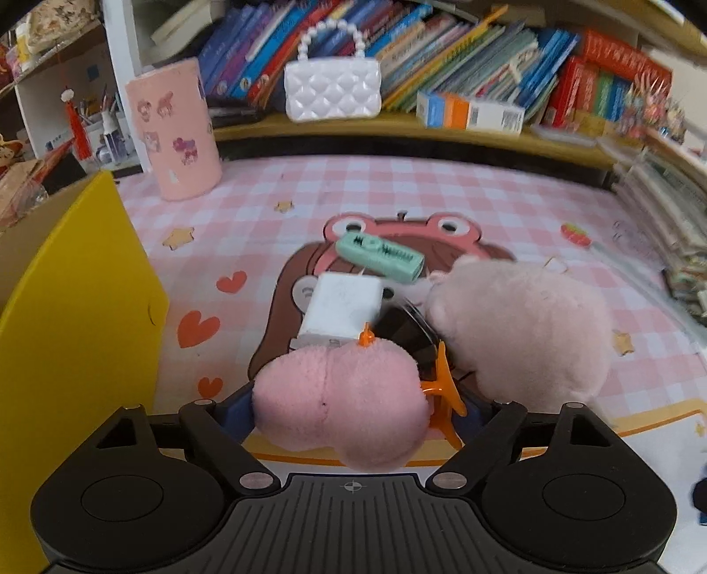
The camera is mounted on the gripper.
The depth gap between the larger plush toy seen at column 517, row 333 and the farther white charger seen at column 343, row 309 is 6 centimetres.
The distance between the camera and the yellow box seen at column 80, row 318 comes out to 11 centimetres.
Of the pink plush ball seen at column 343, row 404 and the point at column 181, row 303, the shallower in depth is the pink plush ball seen at column 343, row 404.
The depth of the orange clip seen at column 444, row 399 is 12 centimetres.
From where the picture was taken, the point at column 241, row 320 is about 22 centimetres away.
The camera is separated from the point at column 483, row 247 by 27 centimetres.
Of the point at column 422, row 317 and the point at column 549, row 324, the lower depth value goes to the point at column 549, row 324.
